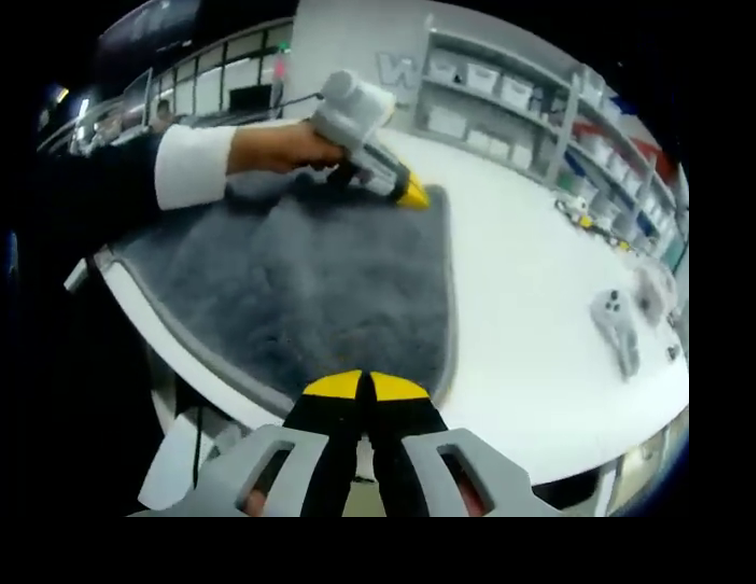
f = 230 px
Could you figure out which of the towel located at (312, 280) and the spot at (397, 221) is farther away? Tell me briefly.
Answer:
The spot at (397, 221) is the more distant one.
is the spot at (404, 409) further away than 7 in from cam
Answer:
No
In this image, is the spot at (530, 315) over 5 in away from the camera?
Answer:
Yes
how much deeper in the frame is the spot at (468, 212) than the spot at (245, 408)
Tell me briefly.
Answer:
The gap is 8.8 in.
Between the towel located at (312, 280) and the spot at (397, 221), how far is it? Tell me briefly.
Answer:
Close to 4.9 in.
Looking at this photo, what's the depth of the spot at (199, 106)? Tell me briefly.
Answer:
It's roughly 112.2 in from the lens.
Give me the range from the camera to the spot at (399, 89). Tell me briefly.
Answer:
The depth is 79.8 in.
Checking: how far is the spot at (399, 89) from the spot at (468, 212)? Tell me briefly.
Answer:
~103.7 in
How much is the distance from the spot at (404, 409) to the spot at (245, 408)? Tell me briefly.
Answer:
I get 3.3 in.
